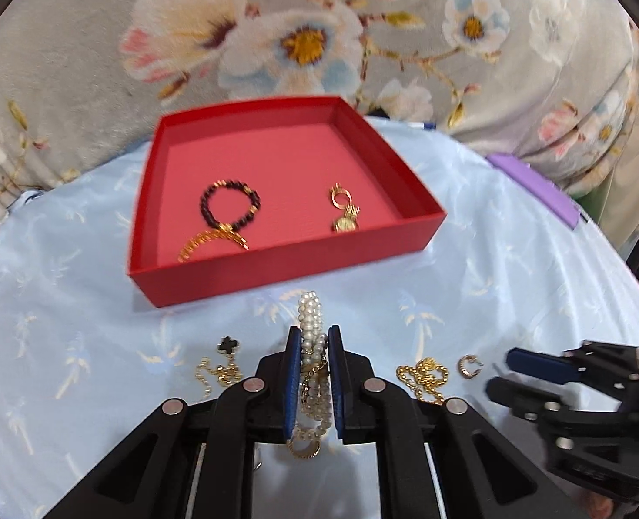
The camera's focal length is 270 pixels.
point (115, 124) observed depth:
0.282 m
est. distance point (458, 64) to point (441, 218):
0.390 m
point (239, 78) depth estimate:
0.314 m
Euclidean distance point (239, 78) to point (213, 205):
0.228 m
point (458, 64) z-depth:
0.344 m
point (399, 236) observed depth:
0.202 m
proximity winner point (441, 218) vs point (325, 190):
Point (441, 218)
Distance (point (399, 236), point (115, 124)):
0.429 m
